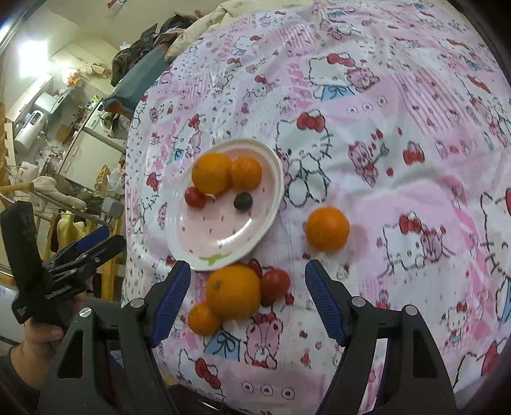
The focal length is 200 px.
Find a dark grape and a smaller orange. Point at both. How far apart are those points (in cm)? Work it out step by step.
Dark grape: pixel (243, 201), depth ≈ 24.5 cm
Smaller orange: pixel (246, 172), depth ≈ 24.2 cm
Gap in the image plane ≈ 3.6 cm
Depth gap = 24.5 - 24.2 = 0.3 cm
Total distance = sqrt(gap in the image plane^2 + depth gap^2) = sqrt(3.6^2 + 0.3^2) = 3.6 cm
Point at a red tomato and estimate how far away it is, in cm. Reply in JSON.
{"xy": [195, 198], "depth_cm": 28.6}
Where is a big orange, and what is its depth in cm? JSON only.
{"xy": [232, 292], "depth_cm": 17.8}
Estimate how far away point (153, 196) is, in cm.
36.5
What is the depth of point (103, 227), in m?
0.224
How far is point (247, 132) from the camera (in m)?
0.302
